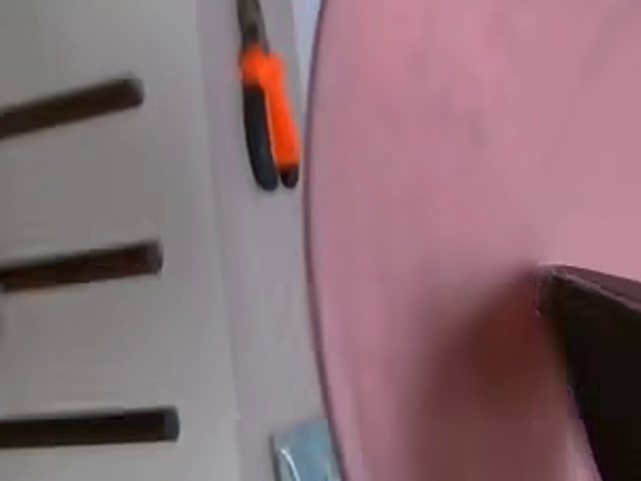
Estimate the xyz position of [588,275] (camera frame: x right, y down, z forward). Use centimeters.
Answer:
(3.1, 0.4, 10.4)

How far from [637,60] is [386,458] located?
79 millimetres

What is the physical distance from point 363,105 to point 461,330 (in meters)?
0.03

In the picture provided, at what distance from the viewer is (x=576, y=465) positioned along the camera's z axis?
11.4cm

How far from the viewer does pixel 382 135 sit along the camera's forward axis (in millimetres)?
99

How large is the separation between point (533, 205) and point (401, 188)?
0.03m

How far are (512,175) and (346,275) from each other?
4.1 centimetres

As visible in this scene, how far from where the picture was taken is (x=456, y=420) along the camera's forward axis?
10.1 centimetres

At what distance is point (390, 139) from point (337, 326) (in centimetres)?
2.5

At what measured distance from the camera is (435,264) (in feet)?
0.34

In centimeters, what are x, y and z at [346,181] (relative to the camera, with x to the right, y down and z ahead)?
(0.3, -0.6, 9.3)

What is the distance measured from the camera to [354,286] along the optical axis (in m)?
0.09

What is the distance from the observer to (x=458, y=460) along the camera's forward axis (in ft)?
0.33

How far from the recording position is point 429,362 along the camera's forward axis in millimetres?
100

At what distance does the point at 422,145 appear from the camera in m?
0.11

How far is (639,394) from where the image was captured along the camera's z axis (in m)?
0.09

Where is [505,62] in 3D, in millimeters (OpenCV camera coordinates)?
(25, -25, 122)
